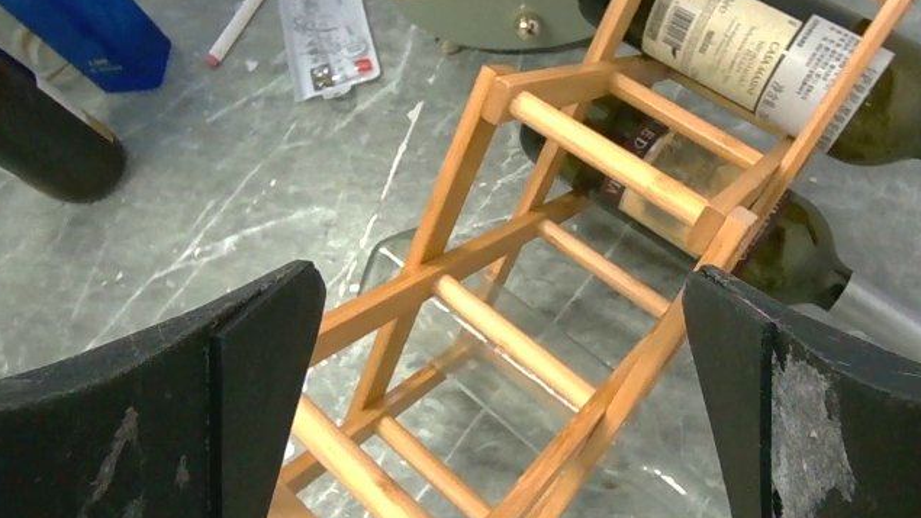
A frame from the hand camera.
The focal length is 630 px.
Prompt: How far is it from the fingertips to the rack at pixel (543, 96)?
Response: Distance from the fingertips to the rack at pixel (543, 96): 0.161 meters.

